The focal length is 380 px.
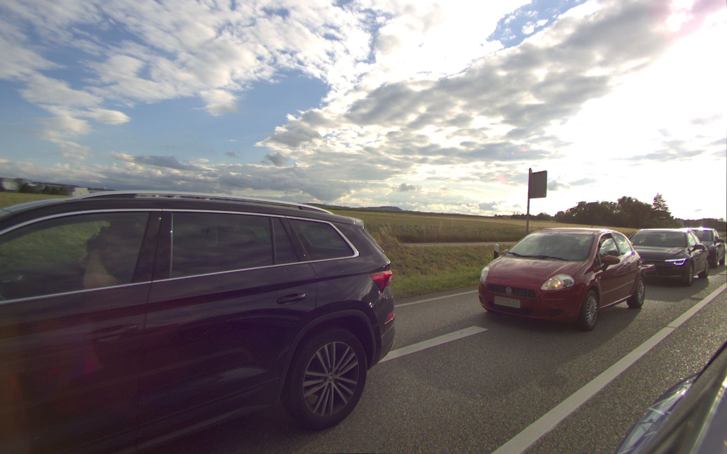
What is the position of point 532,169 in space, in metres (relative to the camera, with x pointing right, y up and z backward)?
(6.94, 2.05, -14.95)

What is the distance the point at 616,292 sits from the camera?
19.9 feet

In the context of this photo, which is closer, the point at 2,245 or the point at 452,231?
the point at 2,245

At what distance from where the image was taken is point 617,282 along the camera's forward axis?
19.8ft

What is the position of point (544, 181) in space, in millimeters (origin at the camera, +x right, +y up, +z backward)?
(7177, 1531, -14517)

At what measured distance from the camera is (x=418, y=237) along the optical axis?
20762 millimetres

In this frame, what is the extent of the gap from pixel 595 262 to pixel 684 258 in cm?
612

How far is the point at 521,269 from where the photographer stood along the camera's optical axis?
5.73 meters

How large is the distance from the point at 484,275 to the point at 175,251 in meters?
5.04

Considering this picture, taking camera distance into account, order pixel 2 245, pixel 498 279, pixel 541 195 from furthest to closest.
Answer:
1. pixel 541 195
2. pixel 498 279
3. pixel 2 245

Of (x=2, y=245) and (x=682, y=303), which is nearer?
(x=2, y=245)

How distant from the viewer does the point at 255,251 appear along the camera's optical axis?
279cm

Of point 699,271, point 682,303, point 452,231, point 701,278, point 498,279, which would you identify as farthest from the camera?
point 452,231

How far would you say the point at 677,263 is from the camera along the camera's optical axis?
953 centimetres

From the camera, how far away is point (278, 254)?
2694 mm

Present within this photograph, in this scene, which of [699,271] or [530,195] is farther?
[530,195]

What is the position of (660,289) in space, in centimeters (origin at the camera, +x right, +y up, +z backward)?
(711, -153, -884)

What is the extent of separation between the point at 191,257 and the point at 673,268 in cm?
1155

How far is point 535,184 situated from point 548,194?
0.82m

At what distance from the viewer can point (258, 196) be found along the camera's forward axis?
9.34ft

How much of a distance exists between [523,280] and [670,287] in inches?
255

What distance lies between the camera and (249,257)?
264cm

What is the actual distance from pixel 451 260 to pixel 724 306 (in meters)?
8.39
